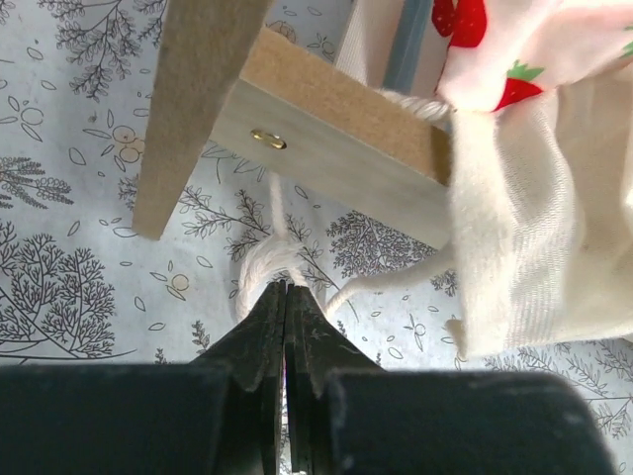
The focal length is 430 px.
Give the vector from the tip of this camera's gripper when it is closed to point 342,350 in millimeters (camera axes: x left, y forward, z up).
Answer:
(-14, -63, -3)

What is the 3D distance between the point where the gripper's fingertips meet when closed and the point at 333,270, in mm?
75

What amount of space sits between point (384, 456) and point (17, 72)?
8.49 inches

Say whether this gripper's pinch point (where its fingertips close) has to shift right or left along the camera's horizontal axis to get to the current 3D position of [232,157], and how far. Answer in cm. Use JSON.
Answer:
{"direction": "left", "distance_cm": 3.2}

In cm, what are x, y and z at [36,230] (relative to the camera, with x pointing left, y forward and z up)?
(11.4, 16.7, 0.3)

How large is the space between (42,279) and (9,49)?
0.331ft

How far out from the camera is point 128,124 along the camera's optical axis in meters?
0.191

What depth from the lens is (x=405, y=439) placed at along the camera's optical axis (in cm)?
3.0

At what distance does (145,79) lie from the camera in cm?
19.9

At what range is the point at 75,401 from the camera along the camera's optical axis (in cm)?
3.1

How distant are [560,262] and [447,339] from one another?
0.148 meters

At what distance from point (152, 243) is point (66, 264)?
0.035m

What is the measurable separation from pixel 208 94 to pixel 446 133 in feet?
0.190

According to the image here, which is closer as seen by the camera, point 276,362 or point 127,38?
point 276,362

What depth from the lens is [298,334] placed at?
95 mm

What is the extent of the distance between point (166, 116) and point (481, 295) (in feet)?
0.276

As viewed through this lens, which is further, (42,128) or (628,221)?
(42,128)

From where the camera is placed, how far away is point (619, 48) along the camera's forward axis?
3.78 inches

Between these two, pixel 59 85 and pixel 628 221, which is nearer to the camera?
pixel 628 221

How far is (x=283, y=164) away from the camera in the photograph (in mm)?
124

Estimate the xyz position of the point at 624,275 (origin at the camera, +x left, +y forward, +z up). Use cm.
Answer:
(-7.4, 10.5, -0.9)

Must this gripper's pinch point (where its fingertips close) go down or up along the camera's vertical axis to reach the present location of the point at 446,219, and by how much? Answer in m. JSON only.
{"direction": "up", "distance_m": 0.025}

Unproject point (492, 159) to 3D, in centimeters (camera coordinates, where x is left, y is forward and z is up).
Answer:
(-4.0, 9.9, 1.8)

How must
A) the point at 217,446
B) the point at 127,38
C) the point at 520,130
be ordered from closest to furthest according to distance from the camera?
the point at 217,446
the point at 520,130
the point at 127,38

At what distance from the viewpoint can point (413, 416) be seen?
0.031 metres

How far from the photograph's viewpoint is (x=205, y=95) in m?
0.070

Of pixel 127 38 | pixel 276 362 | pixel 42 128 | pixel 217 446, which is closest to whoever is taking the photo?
pixel 217 446
